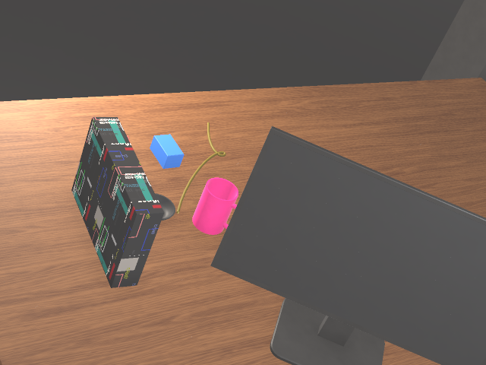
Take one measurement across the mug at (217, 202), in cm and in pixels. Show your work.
Real span ≈ 11.7 cm
Opposite edges: (206, 232), (227, 180)
Span in the image = √((227 − 206)² + (232 − 180)²) = 56 px
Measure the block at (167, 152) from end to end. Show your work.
Real span ≈ 8.5 cm
Opposite edges: (156, 135), (177, 167)
Span in the image = √((177 − 156)² + (167 − 135)²) = 38 px
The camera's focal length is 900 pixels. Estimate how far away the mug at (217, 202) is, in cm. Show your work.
Distance from the camera = focal length × real span ÷ span in the image = 900 × 11.7 ÷ 56 = 188.0 cm
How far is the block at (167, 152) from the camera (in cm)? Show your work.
Distance from the camera = focal length × real span ÷ span in the image = 900 × 8.5 ÷ 38 = 201.3 cm
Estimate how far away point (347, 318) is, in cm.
168.8
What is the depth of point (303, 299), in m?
1.686
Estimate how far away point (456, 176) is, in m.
2.369
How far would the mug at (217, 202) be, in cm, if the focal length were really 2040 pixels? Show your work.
Distance from the camera = focal length × real span ÷ span in the image = 2040 × 11.7 ÷ 56 = 426.2 cm
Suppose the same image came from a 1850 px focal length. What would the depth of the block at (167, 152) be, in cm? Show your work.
Distance from the camera = focal length × real span ÷ span in the image = 1850 × 8.5 ÷ 38 = 413.8 cm
